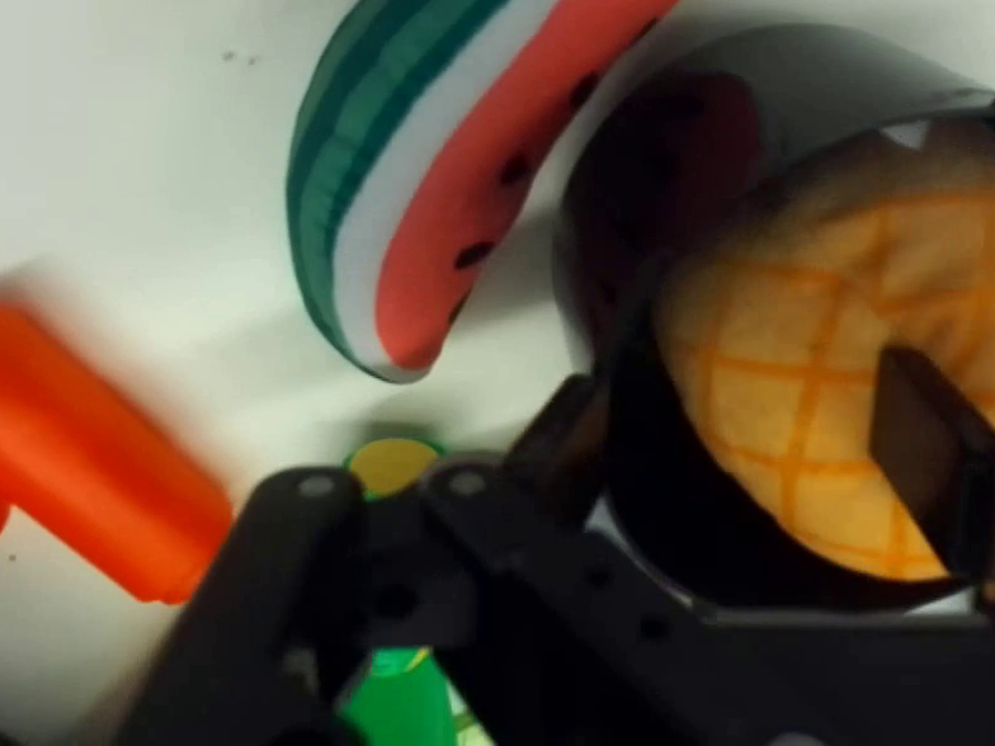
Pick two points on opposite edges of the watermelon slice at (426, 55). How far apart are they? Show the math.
Actual span ≈ 4.8 cm
Opposite edges: (354, 6), (552, 141)
Span in pixels = √((552 - 354)² + (141 - 6)²) = 240 px
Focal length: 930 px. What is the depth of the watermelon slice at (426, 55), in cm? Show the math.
Distance from the camera = focal length · actual span / span in pixels = 930 · 4.8 / 240 = 18.6 cm
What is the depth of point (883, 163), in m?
0.166
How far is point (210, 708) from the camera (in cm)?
8.3
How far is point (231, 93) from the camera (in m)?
0.228
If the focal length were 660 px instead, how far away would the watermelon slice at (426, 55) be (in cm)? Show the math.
Distance from the camera = focal length · actual span / span in pixels = 660 · 4.8 / 240 = 13.2 cm
